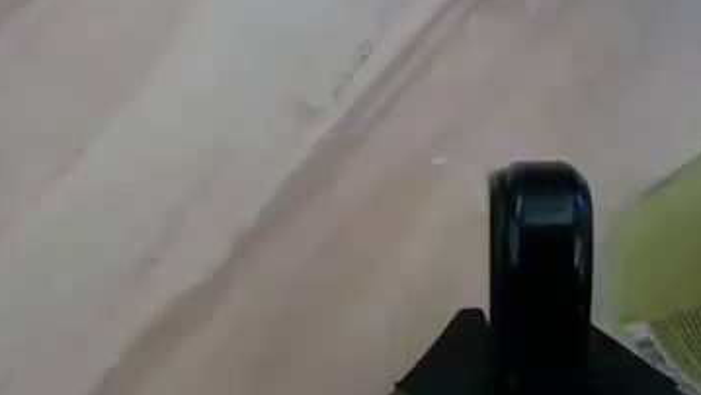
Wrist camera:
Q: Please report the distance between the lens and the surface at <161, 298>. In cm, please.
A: About 20.8 cm.
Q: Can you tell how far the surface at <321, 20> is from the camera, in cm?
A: Approximately 24.4 cm.
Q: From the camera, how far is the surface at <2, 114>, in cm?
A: Somewhere near 22.3 cm.
